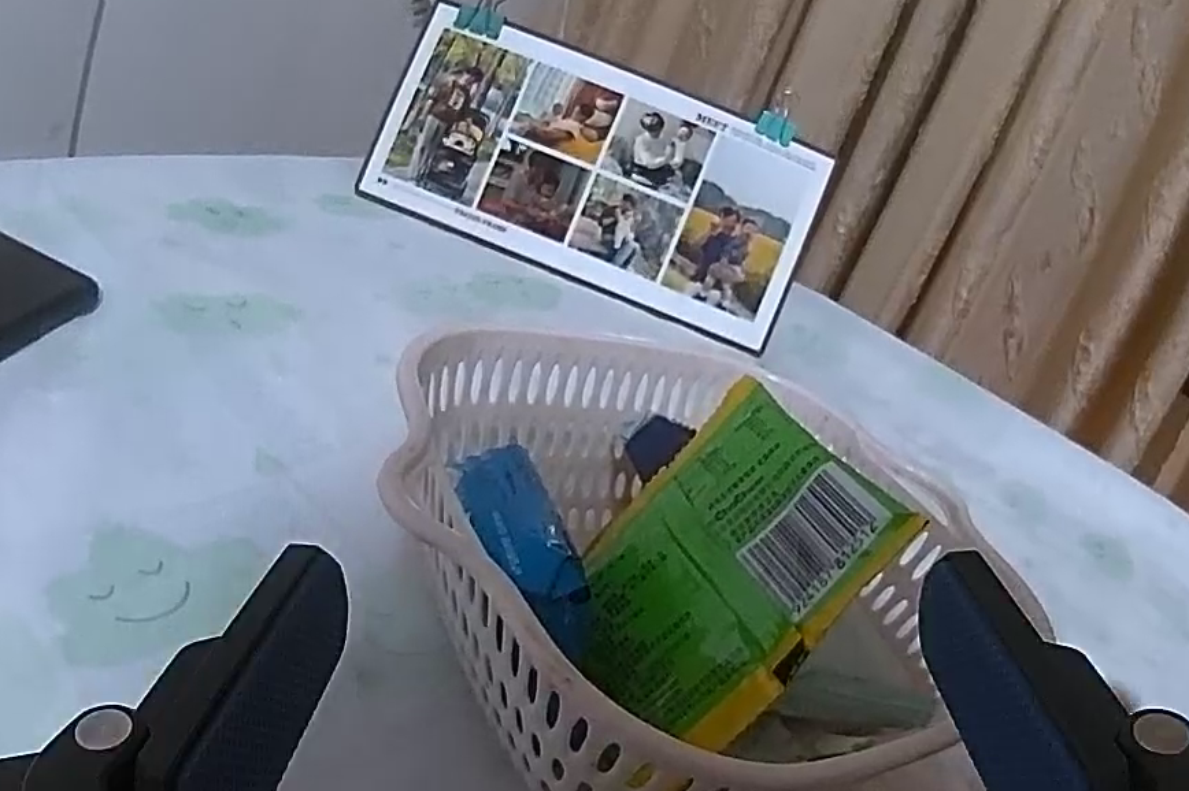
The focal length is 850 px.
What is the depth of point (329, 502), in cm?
25.6
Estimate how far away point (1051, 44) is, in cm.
85.5
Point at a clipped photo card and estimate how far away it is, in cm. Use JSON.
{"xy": [523, 143], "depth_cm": 53.8}
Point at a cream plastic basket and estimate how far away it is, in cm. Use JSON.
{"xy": [569, 396], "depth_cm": 26.7}
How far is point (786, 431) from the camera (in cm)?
20.3
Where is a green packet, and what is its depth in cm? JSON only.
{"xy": [736, 557], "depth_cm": 18.9}
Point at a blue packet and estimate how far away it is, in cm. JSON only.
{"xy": [515, 520], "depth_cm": 18.8}
